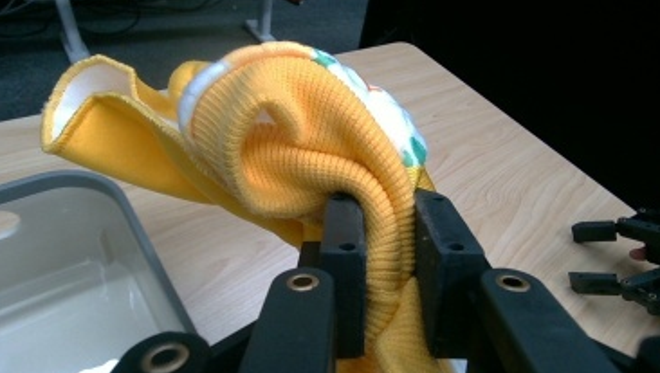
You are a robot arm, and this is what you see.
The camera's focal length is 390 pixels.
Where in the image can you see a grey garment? Not found.
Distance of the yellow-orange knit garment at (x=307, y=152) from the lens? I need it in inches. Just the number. 3.9
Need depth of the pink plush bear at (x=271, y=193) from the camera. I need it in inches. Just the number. Not in view.
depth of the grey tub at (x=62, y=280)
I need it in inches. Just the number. 11.0
